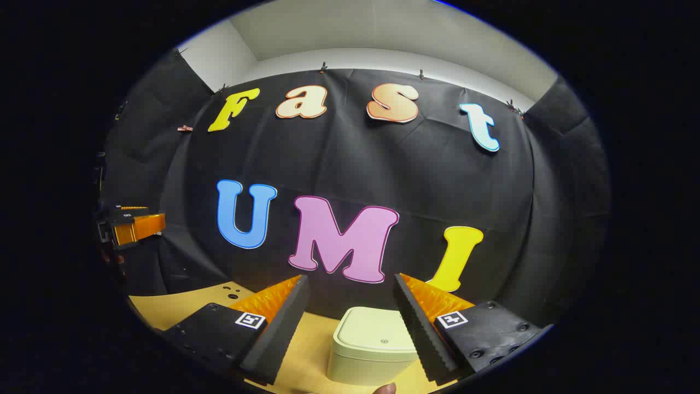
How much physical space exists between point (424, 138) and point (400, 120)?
0.379 ft

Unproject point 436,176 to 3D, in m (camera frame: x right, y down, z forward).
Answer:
(0.281, -0.098, 0.516)

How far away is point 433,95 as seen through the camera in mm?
530

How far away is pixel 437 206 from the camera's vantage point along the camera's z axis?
0.51 metres

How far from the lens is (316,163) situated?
1.886 feet

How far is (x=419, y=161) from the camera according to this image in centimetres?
52.6

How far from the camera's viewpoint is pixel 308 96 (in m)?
0.60

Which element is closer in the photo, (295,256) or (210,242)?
(295,256)

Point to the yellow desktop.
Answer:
[164, 308]

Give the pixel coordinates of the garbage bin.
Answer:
(377, 342)

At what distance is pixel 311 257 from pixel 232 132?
0.70 m

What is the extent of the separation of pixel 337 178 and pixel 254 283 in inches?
27.34

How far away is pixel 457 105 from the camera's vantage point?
1.686ft

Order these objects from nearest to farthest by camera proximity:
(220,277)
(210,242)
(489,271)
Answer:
(489,271) < (210,242) < (220,277)

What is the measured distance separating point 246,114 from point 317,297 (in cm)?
95.4

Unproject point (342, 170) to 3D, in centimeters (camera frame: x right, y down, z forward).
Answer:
(-2.4, -12.0, 56.3)

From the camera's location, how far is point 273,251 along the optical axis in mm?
608

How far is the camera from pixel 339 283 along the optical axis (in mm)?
574

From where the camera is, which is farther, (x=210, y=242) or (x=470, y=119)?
(x=210, y=242)
